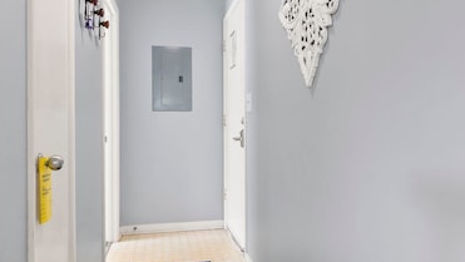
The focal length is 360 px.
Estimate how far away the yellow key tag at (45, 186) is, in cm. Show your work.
Endpoints: (44, 156), (44, 224)
True span ≈ 22.2 cm
Span in the image = 224 - 156 = 68 px
Distance from the camera = focal length · true span / span in the image = 360 · 22.2 / 68 = 117.5 cm
